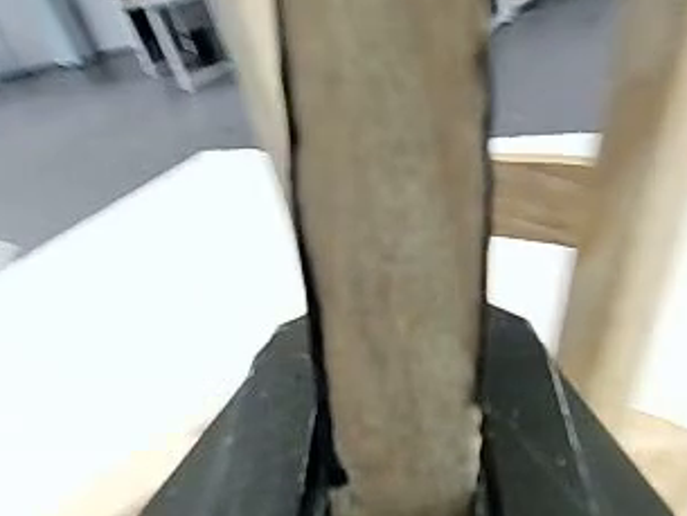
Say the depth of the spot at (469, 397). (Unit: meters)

0.058 m

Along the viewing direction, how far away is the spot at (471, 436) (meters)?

0.060 m

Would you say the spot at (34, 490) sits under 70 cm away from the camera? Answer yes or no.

yes

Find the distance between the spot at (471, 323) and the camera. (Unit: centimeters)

5.6 cm

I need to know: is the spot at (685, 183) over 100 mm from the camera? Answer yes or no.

yes

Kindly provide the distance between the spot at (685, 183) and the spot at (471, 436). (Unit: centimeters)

12.9 cm

